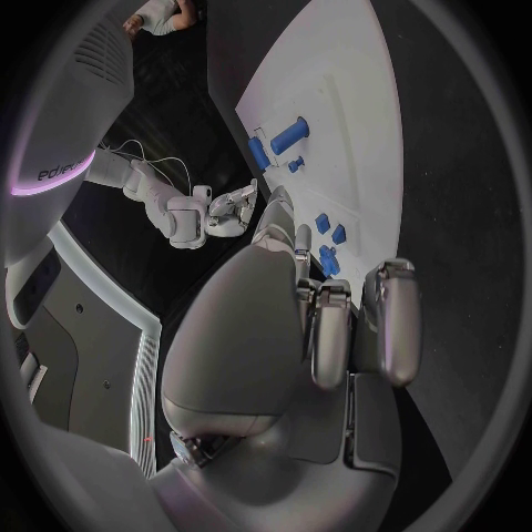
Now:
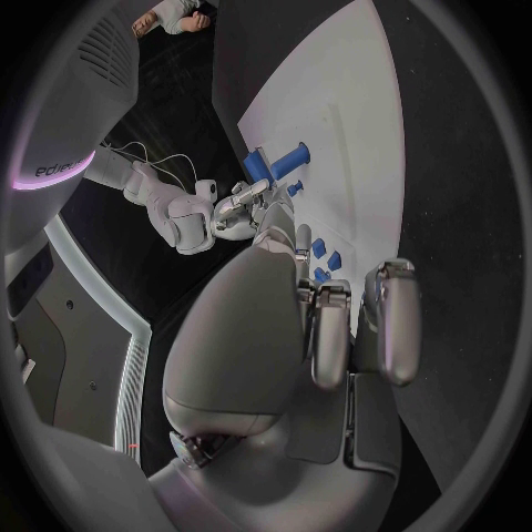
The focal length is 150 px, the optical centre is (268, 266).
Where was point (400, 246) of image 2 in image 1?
[403, 211]
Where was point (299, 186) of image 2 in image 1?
[300, 162]
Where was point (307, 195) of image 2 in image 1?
[308, 170]
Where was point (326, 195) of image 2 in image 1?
[327, 167]
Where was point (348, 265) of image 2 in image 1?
[352, 237]
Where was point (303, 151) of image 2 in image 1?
[301, 125]
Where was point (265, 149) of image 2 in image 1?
[264, 128]
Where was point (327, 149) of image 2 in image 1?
[325, 120]
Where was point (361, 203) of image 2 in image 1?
[362, 171]
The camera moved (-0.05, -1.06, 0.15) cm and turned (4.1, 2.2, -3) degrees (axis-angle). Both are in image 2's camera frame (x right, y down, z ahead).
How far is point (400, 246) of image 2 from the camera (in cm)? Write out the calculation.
In image 1: (403, 211)
Lens distortion: too large to triangulate
Depth ≈ 9.9 cm
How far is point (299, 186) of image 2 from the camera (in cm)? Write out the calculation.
In image 1: (300, 162)
Lens distortion: too large to triangulate
Depth ≈ 18.6 cm
